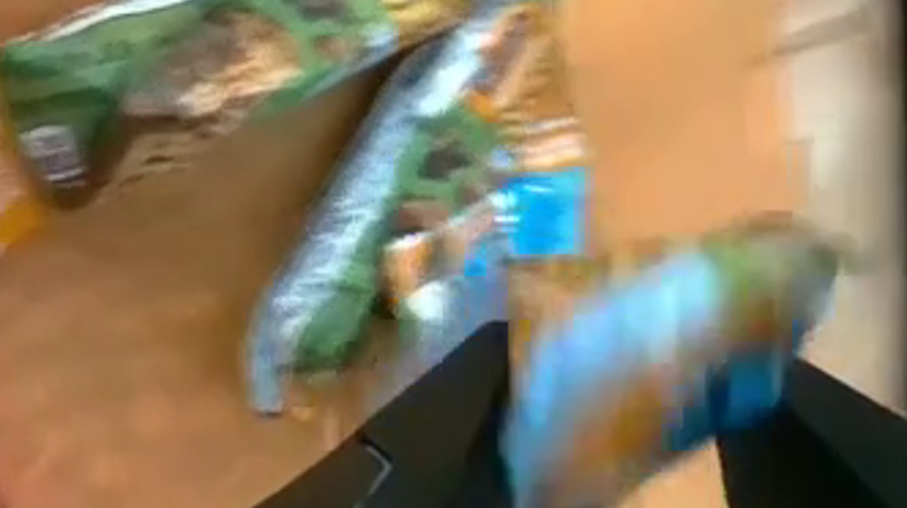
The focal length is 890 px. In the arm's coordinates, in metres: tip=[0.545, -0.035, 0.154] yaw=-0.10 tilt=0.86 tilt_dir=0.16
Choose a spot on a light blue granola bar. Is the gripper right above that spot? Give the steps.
Light blue granola bar: at (654, 364)
Spot straight below the gripper: (165, 244)
Offset right in the image ≈ -0.018 m, ignoring height (the point only appears right of the landing spot because of the viewpoint)
Offset up in the image ≈ 0.008 m, ignoring height (the point only appears below the landing spot because of the viewpoint)
Image right, in the arm's axes = (cos(yaw), sin(yaw)) = (cos(-0.10), sin(-0.10)) = (0.995, -0.100)
Image up, in the arm's axes = (-sin(yaw), cos(yaw)) = (0.100, 0.995)
Move = offset right × image right + offset up × image up = -0.018 × (0.995, -0.100) + 0.008 × (0.100, 0.995) = (-0.017, 0.010) m
New position = tip + move = (0.545, -0.035) + (-0.017, 0.010) = (0.528, -0.025) m
Distance to move = √((-0.017)² + 0.010²) = 0.01972 m
Lined up (within 0.02 m)? 0.01972 < 0.02, so yes
